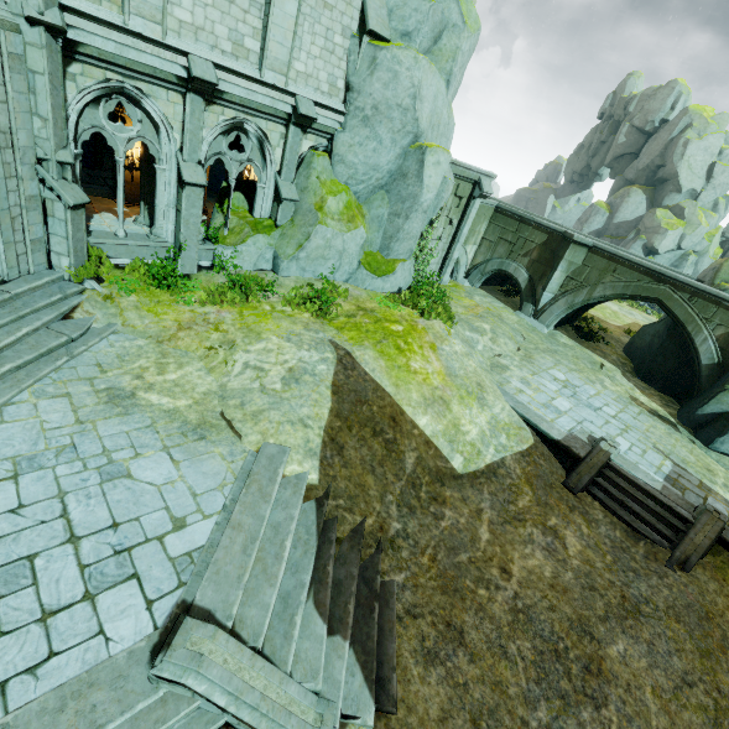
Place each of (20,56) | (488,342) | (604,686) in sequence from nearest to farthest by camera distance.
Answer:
1. (604,686)
2. (20,56)
3. (488,342)

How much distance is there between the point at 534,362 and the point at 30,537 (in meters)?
17.1

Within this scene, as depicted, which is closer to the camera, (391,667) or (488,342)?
(391,667)

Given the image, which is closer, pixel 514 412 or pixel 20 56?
pixel 20 56

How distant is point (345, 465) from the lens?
29.6 ft

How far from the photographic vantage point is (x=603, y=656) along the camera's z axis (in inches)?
306

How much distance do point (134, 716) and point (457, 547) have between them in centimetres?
649

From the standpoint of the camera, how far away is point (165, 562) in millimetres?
5908

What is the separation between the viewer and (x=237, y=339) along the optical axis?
11.0 metres

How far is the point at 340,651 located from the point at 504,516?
224 inches

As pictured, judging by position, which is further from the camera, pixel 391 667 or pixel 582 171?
pixel 582 171

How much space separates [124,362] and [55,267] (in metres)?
3.64

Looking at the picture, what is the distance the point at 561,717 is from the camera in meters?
6.89

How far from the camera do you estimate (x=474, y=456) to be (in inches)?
444

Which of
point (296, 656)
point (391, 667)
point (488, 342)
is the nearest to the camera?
point (296, 656)

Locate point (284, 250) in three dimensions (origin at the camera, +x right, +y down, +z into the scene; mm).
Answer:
(-2811, -3981, 13894)

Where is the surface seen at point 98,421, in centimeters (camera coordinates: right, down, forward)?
(-516, 110, 771)

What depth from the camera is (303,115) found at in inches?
482

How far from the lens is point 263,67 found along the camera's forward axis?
11157 mm

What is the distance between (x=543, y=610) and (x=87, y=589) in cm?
829

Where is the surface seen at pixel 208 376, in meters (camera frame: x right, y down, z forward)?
(-3.87, 0.31, 9.86)

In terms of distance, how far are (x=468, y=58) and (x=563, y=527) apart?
1661cm

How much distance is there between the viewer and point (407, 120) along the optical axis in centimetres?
1354
